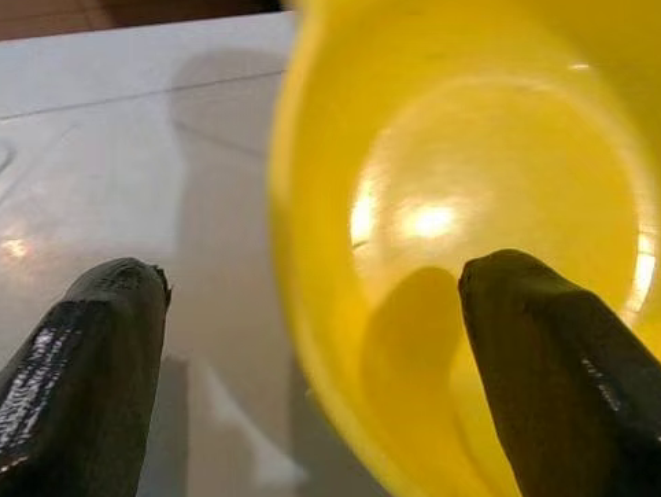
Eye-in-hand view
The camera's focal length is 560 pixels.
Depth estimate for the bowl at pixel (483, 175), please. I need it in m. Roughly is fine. 0.13 meters.
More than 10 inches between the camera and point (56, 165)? No.
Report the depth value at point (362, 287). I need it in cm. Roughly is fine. 11 centimeters.
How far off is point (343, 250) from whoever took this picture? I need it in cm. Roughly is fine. 11 centimeters.
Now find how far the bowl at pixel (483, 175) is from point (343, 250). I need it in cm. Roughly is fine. 4 centimeters.
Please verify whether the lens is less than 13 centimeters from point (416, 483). Yes.
